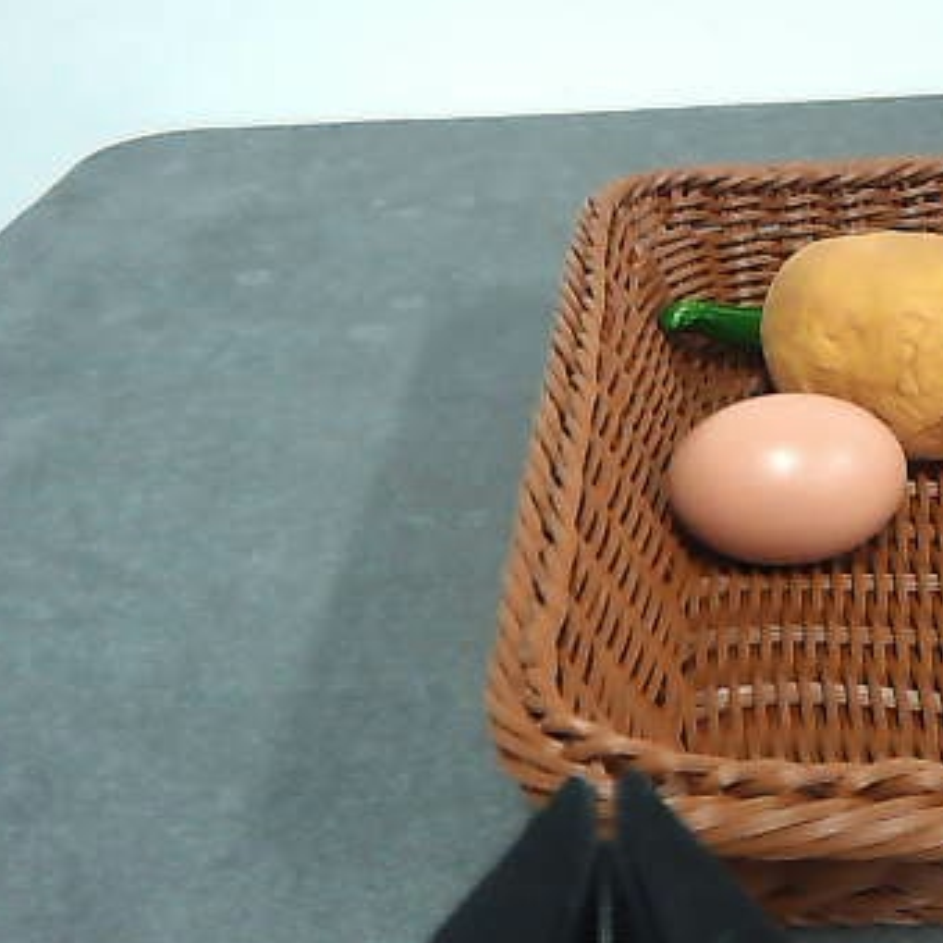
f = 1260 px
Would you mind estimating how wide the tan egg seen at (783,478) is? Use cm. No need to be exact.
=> Approximately 4 centimetres
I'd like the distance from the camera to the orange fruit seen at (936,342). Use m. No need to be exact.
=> Approximately 0.33 metres
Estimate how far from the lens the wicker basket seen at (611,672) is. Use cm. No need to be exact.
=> Approximately 25 centimetres
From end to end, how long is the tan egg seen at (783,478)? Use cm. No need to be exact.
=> Approximately 6 centimetres
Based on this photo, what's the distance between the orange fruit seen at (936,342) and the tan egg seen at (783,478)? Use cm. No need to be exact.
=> Approximately 6 centimetres
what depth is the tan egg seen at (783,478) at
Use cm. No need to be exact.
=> Approximately 30 centimetres
